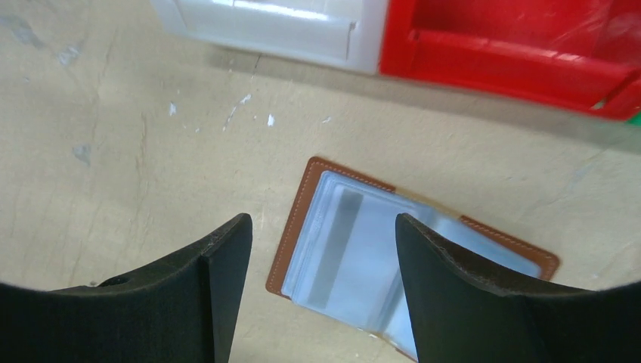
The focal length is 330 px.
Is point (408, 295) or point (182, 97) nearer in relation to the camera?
point (408, 295)

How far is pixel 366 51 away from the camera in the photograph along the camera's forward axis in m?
0.159

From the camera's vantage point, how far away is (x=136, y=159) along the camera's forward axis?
0.238 meters

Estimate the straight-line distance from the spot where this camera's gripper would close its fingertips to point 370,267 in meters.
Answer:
0.078

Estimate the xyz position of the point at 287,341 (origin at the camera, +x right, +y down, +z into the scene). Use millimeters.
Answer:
(-30, 116, 247)

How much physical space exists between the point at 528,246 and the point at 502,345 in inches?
6.64

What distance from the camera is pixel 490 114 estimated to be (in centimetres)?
19.1

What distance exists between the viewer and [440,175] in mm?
203

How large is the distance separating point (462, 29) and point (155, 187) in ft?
0.748

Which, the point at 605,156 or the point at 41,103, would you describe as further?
the point at 41,103

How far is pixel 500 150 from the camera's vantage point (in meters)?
0.194

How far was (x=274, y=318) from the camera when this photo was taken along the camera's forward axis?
0.803ft

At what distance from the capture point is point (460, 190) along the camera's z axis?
0.202m

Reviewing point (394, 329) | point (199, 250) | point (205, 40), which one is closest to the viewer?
point (199, 250)

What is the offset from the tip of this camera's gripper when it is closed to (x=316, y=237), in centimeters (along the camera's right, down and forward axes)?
(-0.5, 1.7, 6.3)

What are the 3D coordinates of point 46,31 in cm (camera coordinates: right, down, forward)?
(-19.8, -11.0, 23.0)

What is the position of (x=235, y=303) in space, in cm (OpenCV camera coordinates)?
(-3.4, 4.3, 12.1)

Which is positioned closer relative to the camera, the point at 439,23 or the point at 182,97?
the point at 439,23

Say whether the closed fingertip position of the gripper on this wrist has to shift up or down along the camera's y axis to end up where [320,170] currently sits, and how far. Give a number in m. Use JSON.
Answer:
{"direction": "up", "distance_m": 0.026}

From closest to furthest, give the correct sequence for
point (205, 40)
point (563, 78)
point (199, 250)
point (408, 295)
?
point (199, 250)
point (408, 295)
point (563, 78)
point (205, 40)

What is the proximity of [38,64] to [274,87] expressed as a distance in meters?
0.181

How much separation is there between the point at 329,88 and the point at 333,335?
17.3cm

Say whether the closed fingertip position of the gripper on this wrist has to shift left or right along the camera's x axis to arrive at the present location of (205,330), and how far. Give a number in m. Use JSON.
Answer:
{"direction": "left", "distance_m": 0.032}

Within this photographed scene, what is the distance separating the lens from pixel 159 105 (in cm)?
22.6

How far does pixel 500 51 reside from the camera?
0.142 metres

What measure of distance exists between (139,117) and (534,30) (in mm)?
254

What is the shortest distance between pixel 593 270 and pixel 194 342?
0.228 m
